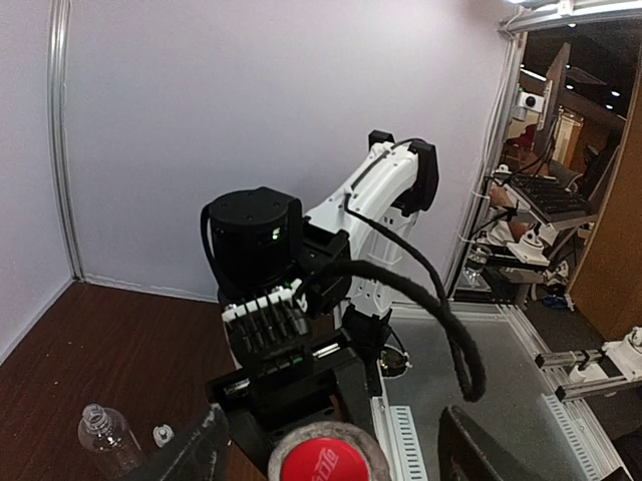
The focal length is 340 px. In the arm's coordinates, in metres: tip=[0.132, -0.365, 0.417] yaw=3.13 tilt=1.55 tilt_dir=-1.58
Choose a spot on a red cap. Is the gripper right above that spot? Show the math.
Red cap: at (322, 458)
Going straight down, the gripper lands at: (329, 442)
Gap right in the image: about -0.002 m
Gap up in the image: about -0.005 m
Image right, in the arm's axes = (cos(yaw), sin(yaw)) = (cos(3.13), sin(3.13)) = (-1.000, 0.012)
Image up, in the arm's axes = (-sin(yaw), cos(yaw)) = (-0.012, -1.000)
Move = gap right * image right + gap up * image up = -0.002 * (-1.000, 0.012) + (-0.005) * (-0.012, -1.000) = (0.002, 0.005) m
Goal = tip + move = (0.132, -0.365) + (0.002, 0.005) = (0.134, -0.360) m
Distance to move = sqrt(0.002^2 + 0.005^2) = 0.005 m
Lined up (within 0.02 m)? 0.005 < 0.02, so yes
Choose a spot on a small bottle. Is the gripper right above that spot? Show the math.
Small bottle: at (105, 435)
Going straight down, the gripper lands at: (329, 442)
Gap right in the image: about -0.228 m
Gap up in the image: about 0.100 m
Image right, in the arm's axes = (cos(yaw), sin(yaw)) = (cos(3.13), sin(3.13)) = (-1.000, 0.012)
Image up, in the arm's axes = (-sin(yaw), cos(yaw)) = (-0.012, -1.000)
Move = gap right * image right + gap up * image up = -0.228 * (-1.000, 0.012) + 0.100 * (-0.012, -1.000) = (0.227, -0.103) m
Goal = tip + move = (0.132, -0.365) + (0.227, -0.103) = (0.359, -0.468) m
Distance to move = sqrt(0.227^2 + (-0.103)^2) = 0.249 m
Lined up (within 0.02 m)? 0.249 >= 0.02, so no
